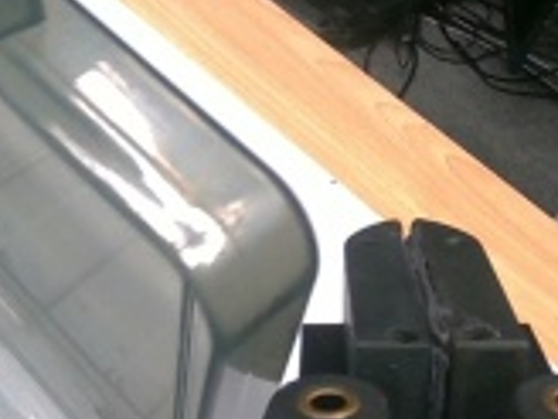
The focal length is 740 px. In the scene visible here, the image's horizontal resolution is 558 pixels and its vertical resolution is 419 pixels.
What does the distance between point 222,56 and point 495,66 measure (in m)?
1.468

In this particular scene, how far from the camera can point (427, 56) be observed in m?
1.693

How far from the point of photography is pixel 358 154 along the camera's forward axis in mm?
362

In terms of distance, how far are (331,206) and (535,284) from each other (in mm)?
105

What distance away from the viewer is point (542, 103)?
1.677 m

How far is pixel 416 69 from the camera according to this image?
1.637 m

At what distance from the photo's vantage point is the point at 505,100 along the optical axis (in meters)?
1.647

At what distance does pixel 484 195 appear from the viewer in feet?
1.197

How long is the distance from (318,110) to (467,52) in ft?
4.769

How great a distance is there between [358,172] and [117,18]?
0.134 metres

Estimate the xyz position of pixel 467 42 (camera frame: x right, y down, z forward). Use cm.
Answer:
(45.8, -40.1, 176.5)

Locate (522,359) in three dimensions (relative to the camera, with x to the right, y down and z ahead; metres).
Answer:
(0.027, 0.016, 0.079)

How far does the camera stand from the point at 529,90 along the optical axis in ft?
5.578

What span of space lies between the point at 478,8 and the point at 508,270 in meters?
1.695

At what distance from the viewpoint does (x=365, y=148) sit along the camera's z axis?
0.368 meters

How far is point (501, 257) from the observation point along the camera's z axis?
337 mm

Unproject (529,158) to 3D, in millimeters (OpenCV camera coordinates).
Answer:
(528, -107, 1522)
